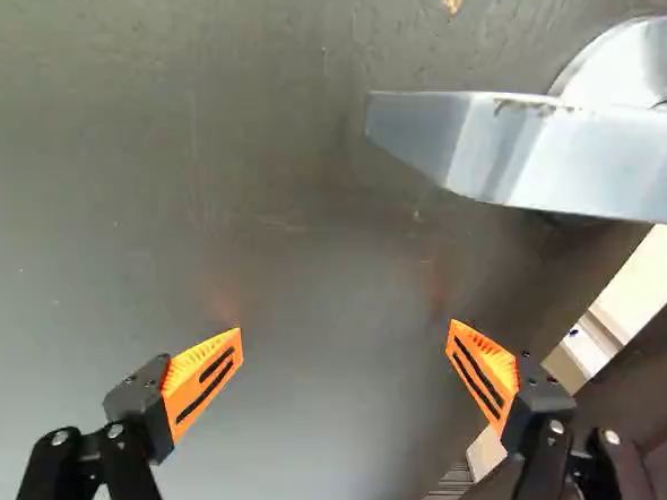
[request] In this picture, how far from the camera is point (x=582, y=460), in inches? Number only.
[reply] 3.6
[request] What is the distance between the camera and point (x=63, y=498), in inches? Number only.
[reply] 3.0
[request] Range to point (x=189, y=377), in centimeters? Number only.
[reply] 12.3
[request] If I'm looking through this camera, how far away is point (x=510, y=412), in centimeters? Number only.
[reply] 10.9
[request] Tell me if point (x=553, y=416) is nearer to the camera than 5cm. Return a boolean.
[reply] false
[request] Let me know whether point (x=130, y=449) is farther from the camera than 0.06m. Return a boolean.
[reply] true
